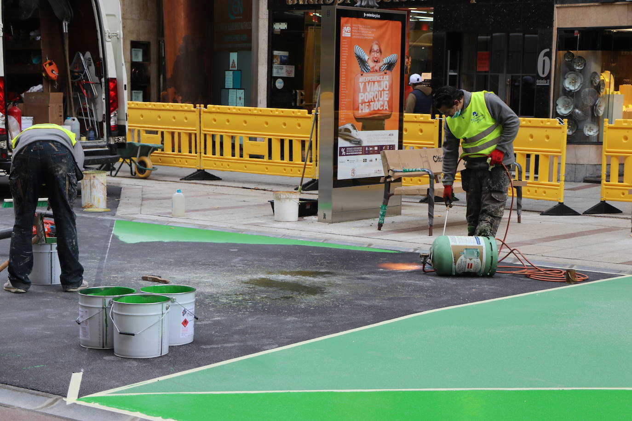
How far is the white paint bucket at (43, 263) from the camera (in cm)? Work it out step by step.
Edge pixels: (45, 242), (45, 285)
Actual size ≈ 37.6 cm
Size in pixels = 285 - 242 = 43 px
Focal length ≈ 900 px
Distance from the camera = focal length × actual size / size in pixels = 900 × 37.6 / 43 = 787.0 cm
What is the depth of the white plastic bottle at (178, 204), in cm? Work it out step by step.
Edge pixels: (178, 189), (178, 216)
Actual size ≈ 38.0 cm
Size in pixels = 216 - 189 = 27 px
Distance from the camera = focal length × actual size / size in pixels = 900 × 38.0 / 27 = 1266.7 cm
